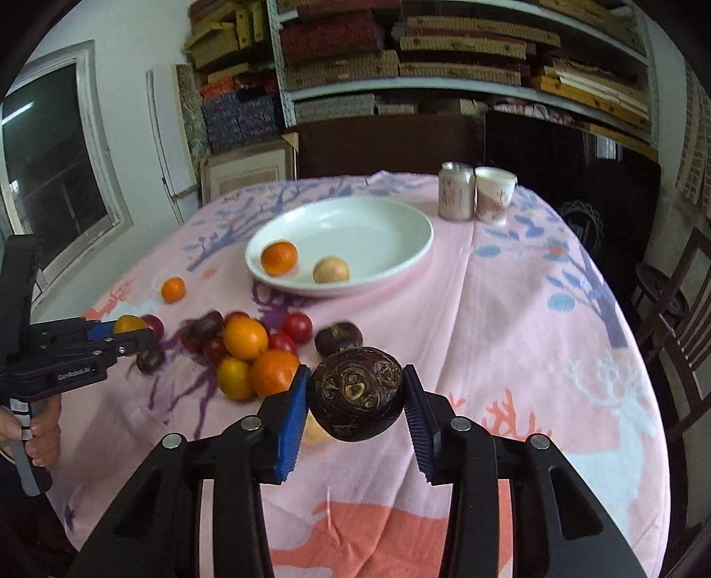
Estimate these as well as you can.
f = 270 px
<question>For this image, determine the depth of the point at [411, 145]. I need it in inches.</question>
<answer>41 in</answer>
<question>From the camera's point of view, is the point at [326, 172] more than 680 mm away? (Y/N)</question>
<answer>Y</answer>
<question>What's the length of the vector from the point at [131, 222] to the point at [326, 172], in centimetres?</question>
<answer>106 cm</answer>
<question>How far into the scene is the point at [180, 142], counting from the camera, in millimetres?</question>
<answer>1133 mm</answer>
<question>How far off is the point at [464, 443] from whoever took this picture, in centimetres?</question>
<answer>6 cm</answer>
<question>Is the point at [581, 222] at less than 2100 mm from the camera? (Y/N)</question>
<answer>Y</answer>
